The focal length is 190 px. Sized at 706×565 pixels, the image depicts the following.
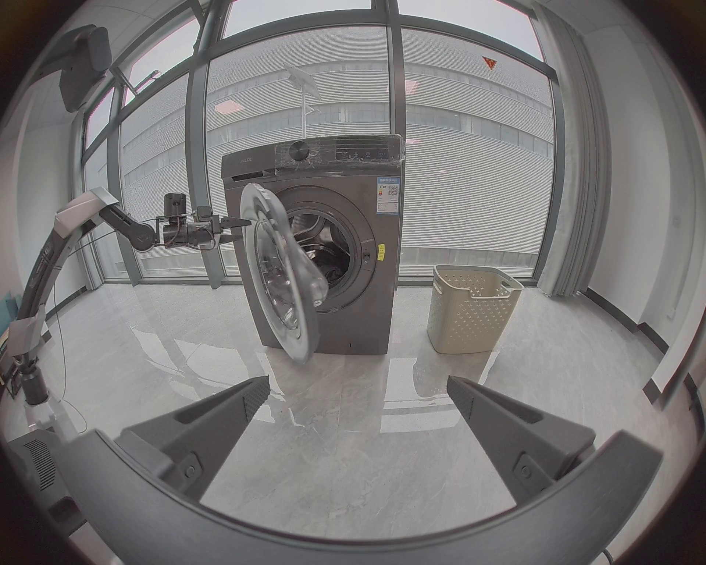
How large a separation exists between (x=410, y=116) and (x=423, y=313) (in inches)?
48.49

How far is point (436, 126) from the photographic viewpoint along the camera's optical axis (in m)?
0.951

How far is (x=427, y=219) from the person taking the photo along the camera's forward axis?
124.1cm

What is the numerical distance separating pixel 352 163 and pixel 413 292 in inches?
40.77

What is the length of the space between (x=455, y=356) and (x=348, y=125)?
1461 millimetres

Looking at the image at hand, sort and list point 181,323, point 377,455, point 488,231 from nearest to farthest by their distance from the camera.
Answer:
point 377,455
point 181,323
point 488,231

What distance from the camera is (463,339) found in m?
0.741

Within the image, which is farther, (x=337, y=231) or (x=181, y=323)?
(x=181, y=323)

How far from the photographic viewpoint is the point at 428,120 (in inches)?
36.82

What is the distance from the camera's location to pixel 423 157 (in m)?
1.053

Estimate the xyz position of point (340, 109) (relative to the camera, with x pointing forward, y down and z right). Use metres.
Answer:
(0.971, -1.113, -0.085)

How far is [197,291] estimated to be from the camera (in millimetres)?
1381

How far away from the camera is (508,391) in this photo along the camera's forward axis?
1.856 feet

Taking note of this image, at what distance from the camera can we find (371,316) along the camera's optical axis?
2.324 ft

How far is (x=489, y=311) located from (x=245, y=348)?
1.107m

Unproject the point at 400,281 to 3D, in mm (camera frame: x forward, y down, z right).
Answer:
(1415, -5, 349)

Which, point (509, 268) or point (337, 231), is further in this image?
point (509, 268)
